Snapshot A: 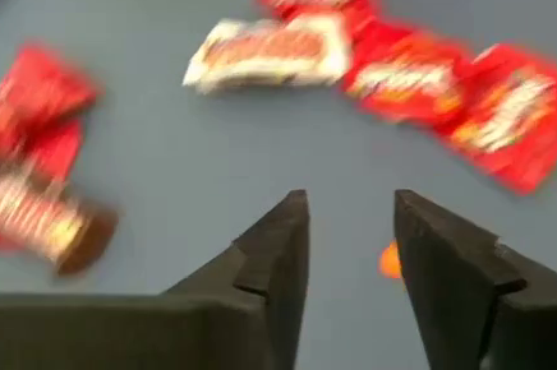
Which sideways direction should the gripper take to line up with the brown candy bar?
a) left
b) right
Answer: a)
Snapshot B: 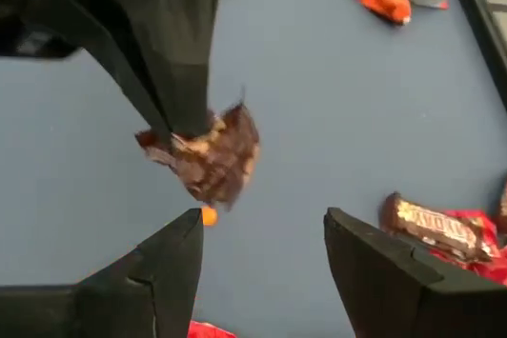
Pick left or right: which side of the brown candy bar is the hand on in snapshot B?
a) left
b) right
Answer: a)
